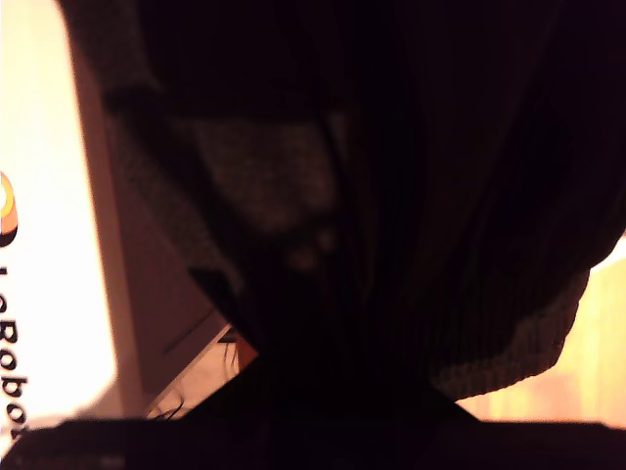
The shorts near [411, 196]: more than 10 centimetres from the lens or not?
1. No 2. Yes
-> 2
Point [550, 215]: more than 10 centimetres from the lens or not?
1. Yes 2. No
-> 1
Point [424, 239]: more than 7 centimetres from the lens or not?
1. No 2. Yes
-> 2
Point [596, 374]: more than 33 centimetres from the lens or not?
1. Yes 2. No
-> 2
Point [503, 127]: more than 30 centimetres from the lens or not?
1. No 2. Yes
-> 1
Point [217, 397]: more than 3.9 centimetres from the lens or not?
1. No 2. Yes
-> 2
